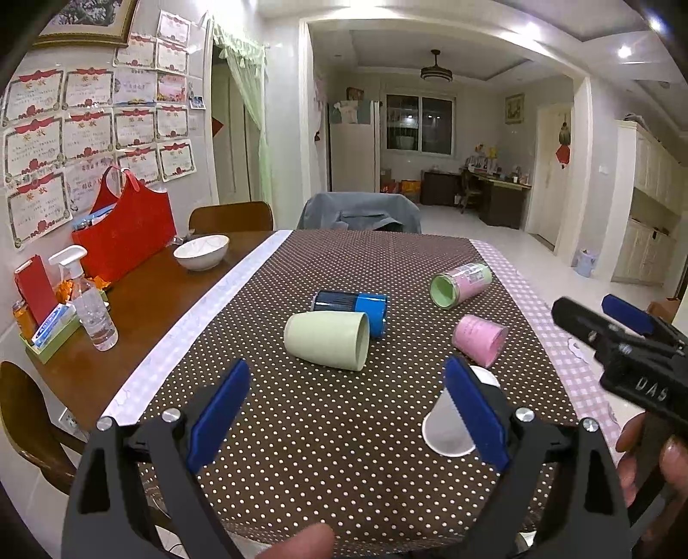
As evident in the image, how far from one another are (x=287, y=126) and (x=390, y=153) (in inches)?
120.02

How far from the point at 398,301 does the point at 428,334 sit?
0.353 ft

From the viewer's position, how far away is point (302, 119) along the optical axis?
2.05 meters

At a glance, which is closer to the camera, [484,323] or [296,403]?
[296,403]

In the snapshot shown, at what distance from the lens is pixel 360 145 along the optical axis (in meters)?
3.45

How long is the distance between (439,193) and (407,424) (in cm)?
486.7

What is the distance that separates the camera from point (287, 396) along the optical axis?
314 millimetres

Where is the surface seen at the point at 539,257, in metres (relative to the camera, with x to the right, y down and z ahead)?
(2.313, -0.366, 2.550)

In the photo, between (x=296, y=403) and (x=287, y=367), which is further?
(x=287, y=367)

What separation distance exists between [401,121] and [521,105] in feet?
7.57

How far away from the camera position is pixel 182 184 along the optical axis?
1150 mm

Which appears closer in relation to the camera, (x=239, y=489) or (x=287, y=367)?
(x=239, y=489)

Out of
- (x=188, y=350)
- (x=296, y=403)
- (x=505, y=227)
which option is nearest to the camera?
(x=296, y=403)

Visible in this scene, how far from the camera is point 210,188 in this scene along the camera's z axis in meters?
1.43

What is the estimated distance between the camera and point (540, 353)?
0.34m

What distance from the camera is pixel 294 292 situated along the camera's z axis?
1.771 feet

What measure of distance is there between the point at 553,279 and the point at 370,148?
294.4cm

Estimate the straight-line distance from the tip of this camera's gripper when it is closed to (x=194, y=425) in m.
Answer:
0.08

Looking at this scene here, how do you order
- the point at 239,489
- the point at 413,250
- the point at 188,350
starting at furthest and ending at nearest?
the point at 413,250 → the point at 188,350 → the point at 239,489

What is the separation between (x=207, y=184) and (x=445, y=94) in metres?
4.74

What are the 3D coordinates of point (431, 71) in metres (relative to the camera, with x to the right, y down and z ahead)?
(1.177, -2.998, 2.608)

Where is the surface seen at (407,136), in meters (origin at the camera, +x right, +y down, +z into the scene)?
(1.176, -2.894, 4.352)

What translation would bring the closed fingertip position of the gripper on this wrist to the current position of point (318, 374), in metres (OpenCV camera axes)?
(-0.037, 0.083, 0.217)

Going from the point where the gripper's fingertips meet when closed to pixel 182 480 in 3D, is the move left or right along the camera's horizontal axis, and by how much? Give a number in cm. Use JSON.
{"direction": "left", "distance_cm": 4.0}

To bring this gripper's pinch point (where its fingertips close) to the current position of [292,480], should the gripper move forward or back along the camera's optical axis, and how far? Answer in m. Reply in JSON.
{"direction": "forward", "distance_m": 0.080}

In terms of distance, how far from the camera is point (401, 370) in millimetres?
354

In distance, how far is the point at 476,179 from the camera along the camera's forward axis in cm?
391.5
